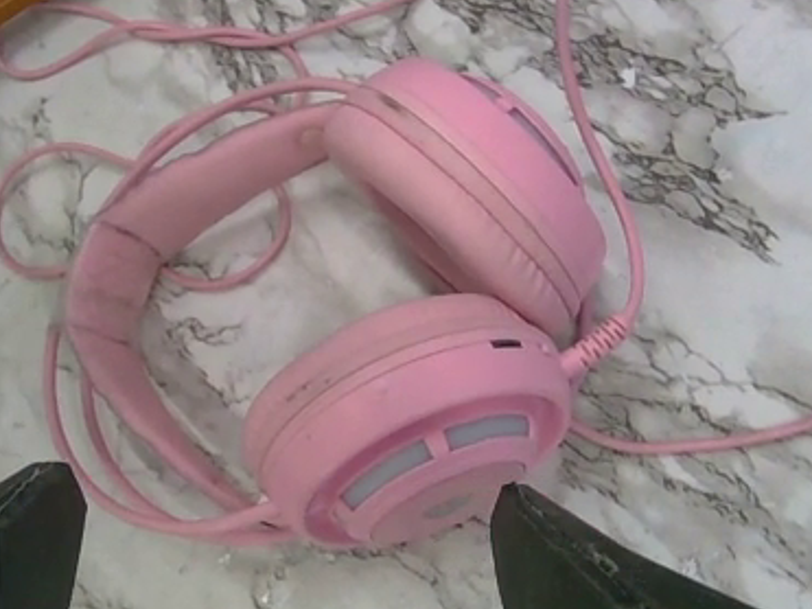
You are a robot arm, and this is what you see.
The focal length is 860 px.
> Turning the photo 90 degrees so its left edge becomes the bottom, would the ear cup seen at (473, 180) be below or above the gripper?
Above.
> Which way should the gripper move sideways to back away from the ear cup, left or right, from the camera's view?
Left.
